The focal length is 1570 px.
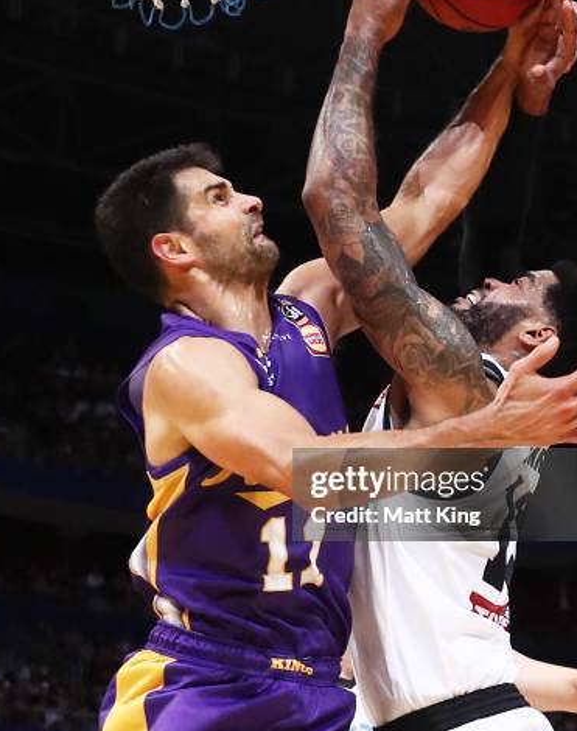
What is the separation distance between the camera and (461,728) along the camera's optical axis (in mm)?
3541

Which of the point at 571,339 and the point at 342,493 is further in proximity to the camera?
the point at 571,339

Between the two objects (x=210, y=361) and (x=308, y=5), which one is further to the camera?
(x=308, y=5)

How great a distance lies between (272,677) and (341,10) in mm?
14686

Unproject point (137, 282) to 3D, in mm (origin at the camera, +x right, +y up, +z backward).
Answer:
(-351, 194, -3646)

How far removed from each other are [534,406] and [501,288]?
1086 millimetres

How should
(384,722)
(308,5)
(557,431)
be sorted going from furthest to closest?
(308,5) → (384,722) → (557,431)

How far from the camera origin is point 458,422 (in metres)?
2.92

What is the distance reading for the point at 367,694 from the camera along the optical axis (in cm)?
369

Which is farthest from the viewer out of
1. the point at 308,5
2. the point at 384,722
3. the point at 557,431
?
the point at 308,5

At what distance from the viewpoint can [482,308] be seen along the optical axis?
391 centimetres

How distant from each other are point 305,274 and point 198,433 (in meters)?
0.87

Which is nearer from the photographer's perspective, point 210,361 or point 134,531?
point 210,361

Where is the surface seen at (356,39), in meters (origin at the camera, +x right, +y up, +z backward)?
(0.16, 0.78, -3.72)

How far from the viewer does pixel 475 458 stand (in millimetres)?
3527

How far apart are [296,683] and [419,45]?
614 inches

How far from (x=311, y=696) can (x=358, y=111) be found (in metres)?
1.32

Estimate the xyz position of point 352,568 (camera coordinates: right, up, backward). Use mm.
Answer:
(144, -459, -3555)

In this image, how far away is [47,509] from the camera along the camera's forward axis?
1868 cm

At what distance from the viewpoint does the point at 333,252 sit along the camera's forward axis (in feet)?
11.3

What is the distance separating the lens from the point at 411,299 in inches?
133

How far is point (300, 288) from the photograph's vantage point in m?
3.85

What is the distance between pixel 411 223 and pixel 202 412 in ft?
3.27
